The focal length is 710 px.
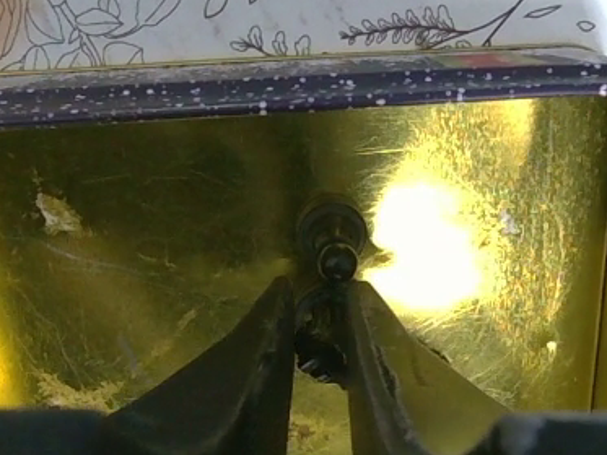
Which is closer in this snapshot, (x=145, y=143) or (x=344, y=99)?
(x=344, y=99)

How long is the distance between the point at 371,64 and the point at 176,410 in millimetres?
77

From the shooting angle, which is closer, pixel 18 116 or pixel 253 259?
pixel 18 116

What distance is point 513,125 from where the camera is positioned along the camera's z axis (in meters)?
0.157

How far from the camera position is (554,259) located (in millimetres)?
169

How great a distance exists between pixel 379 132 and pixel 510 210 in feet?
0.121

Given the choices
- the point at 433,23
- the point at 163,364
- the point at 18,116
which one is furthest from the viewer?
the point at 163,364

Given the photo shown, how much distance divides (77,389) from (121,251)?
3.9 cm

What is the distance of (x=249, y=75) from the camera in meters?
0.121

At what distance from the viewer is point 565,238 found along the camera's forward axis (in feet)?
0.548

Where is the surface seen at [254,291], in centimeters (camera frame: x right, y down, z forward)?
(-1.1, 1.5, 16.9)

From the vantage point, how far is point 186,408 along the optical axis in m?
0.081

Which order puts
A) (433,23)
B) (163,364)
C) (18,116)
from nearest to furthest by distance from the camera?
1. (18,116)
2. (433,23)
3. (163,364)

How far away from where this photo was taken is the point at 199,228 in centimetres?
16.3

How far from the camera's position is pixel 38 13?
0.150 meters

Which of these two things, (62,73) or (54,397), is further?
(54,397)

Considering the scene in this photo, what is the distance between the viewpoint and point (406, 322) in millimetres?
174

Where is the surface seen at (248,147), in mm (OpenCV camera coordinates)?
(-12, -18, 157)

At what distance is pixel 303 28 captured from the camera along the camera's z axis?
0.502ft

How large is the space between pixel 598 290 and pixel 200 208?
0.099 metres

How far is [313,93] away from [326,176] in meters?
0.054

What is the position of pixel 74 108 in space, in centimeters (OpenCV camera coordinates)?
(-3.4, -1.8, 10.5)

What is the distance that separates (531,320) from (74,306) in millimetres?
111
